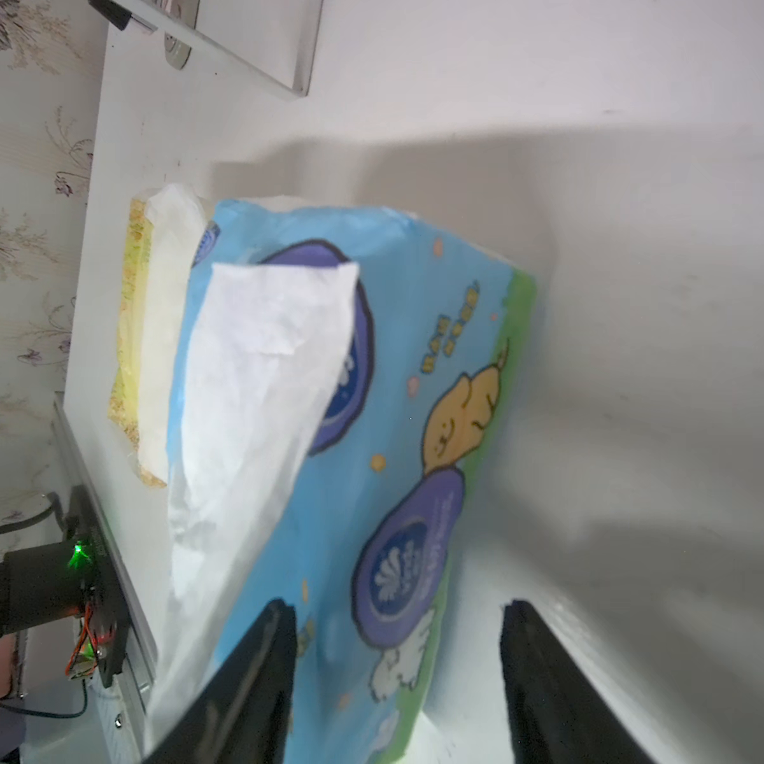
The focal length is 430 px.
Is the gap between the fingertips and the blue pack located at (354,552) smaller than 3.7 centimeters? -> yes
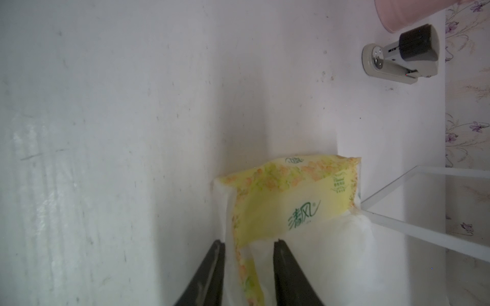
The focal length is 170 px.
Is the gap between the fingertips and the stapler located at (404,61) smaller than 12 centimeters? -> no
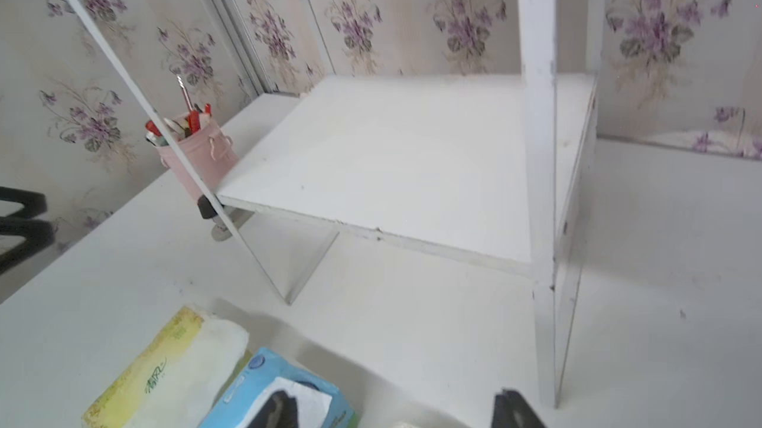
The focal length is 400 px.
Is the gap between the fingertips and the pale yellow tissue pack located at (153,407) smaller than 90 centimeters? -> yes
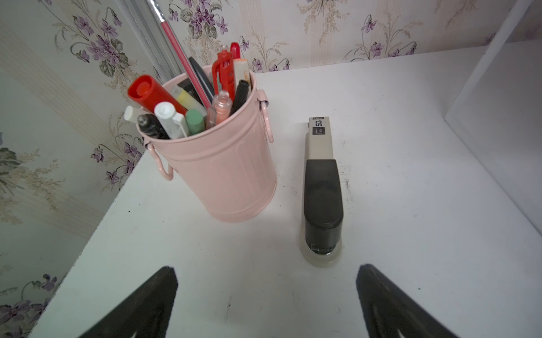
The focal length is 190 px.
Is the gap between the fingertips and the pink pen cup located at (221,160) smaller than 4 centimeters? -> no
